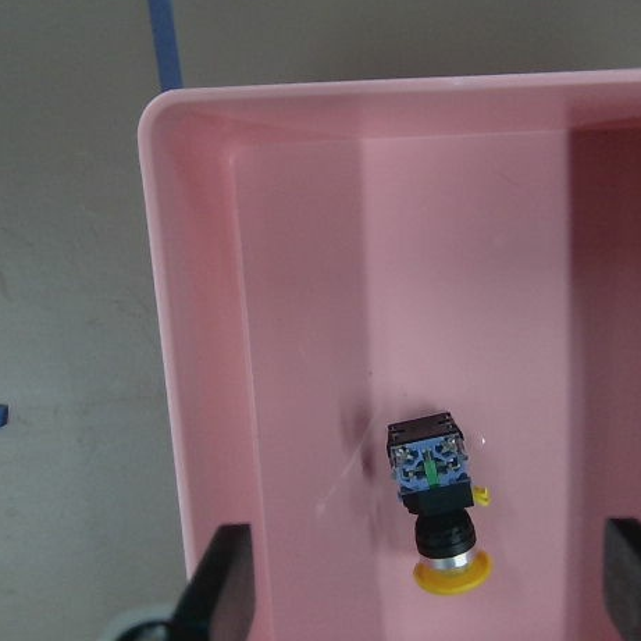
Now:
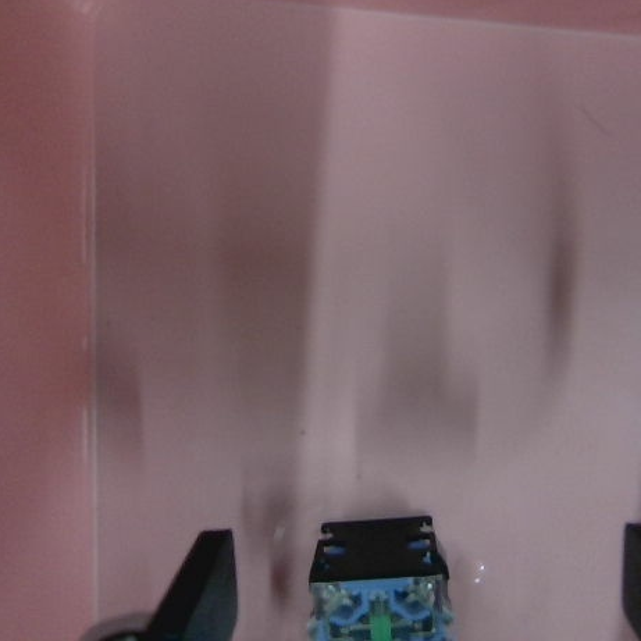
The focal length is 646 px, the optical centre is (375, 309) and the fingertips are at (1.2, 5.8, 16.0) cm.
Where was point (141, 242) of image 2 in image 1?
[269, 278]
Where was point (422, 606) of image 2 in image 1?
[451, 452]
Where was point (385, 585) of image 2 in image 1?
[429, 442]
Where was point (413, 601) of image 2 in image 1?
[446, 451]
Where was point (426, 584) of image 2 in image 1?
[451, 440]
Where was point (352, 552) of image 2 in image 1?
[409, 431]
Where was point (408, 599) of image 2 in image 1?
[443, 450]
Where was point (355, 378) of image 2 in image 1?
[396, 340]
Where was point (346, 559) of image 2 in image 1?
[406, 434]
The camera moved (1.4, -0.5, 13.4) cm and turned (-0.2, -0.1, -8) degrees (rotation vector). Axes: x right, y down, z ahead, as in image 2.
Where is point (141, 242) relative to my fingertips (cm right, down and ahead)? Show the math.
In image 1: (269, 278)
Lens distortion: small
With the camera's turn undone = (269, 278) rotated by (0.2, 0.1, 8) degrees = (276, 261)
Parallax in x = 276 - 141 = 135 px
Pixels from centre = 276 - 375 = -99 px
Depth = (focal length * move right - pixels from centre * move ahead) / parallax = (646 * 1.4 - (-99) * 13.4) / 135 = (904.4 - (-1326.6)) / 135 = 2231 / 135 = 16.5 cm
Right of the camera = (x - centre x) * depth / focal length = (141 - 375) * 16.5 / 646 = -6.0 cm
Down from the camera = (y - centre y) * depth / focal length = (242 - 309) * 16.5 / 646 = -1.7 cm
Offset = (right, down, depth) - fingertips = (-6.0, -1.7, 16.5) - (1.2, 5.8, 16.0) = (-7.2, -7.5, 0.5) cm
Between the fingers? no
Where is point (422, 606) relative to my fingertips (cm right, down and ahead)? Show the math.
In image 1: (451, 452)
Lens distortion: small
With the camera's turn undone = (451, 452) rotated by (0.2, 0.1, 8) degrees = (432, 459)
Parallax in y = 459 - 606 = -147 px
Pixels from centre = 459 - 309 = 150 px
Depth = (focal length * move down - pixels from centre * move ahead) / parallax = (646 * (-0.5) - 150 * 13.4) / (-147) = (-323 - 2010) / (-147) = -2333 / (-147) = 15.9 cm
Right of the camera = (x - centre x) * depth / focal length = (422 - 375) * 15.9 / 646 = 1.2 cm
Down from the camera = (y - centre y) * depth / focal length = (606 - 309) * 15.9 / 646 = 7.3 cm
Offset = (right, down, depth) - fingertips = (1.2, 7.3, 15.9) - (1.2, 5.8, 16.0) = (0.0, 1.5, -0.1) cm
Between the fingers? maybe
